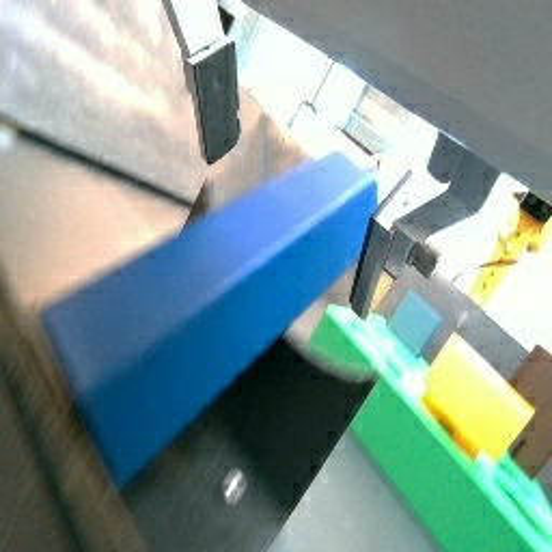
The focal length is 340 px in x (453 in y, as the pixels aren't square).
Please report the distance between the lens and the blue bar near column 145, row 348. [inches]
about 3.6 in
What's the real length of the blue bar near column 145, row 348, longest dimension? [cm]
about 14.1 cm
